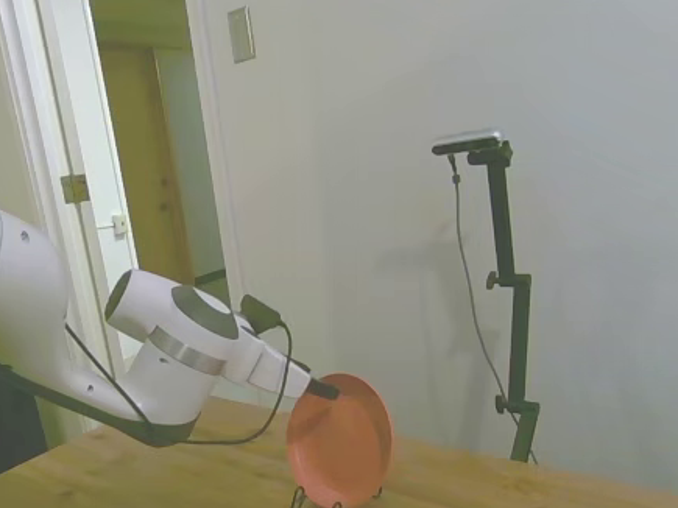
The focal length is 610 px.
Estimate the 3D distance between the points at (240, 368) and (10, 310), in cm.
30.9
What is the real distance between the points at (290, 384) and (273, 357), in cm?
4.4
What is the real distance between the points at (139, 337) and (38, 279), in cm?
23.2
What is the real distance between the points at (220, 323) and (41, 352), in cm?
19.4
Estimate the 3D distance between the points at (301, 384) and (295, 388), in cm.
1.0
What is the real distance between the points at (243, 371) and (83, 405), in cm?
20.7
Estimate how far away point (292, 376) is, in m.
0.771
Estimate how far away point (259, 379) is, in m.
0.759
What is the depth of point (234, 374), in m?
0.752
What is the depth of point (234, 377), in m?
0.751
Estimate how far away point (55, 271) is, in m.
0.533
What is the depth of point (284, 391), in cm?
77.3
